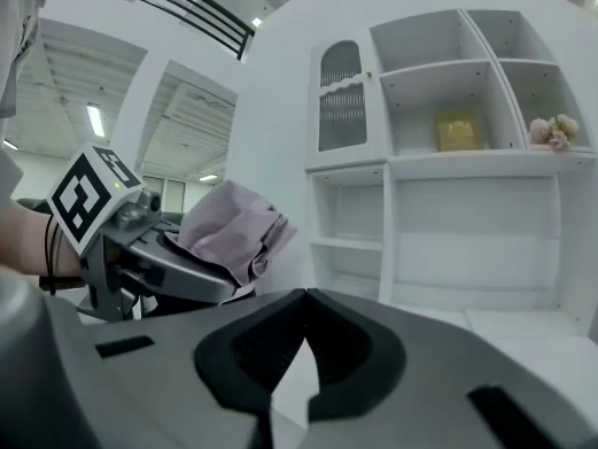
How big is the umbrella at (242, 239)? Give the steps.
Real span ≈ 8.3 cm
Endpoints: (197, 203), (270, 261)
Span in the image = √((270 − 197)² + (261 − 203)²) = 93 px
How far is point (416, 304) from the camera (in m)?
0.553
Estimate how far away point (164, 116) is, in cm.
193.4
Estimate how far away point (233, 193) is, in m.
0.133
